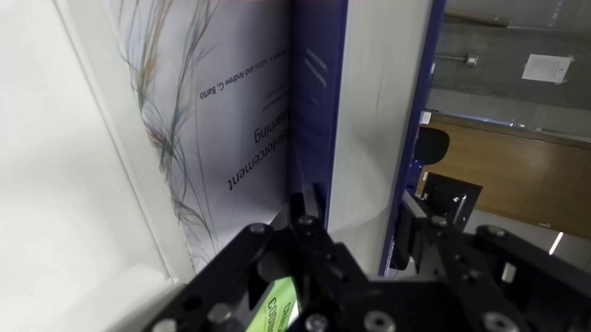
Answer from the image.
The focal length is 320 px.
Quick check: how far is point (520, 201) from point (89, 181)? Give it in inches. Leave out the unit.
161
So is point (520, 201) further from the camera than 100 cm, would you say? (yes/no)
yes
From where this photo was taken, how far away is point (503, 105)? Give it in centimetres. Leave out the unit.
306
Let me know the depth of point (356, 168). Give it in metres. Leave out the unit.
0.14
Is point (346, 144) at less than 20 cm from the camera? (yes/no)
yes
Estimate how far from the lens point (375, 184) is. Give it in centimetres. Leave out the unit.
14
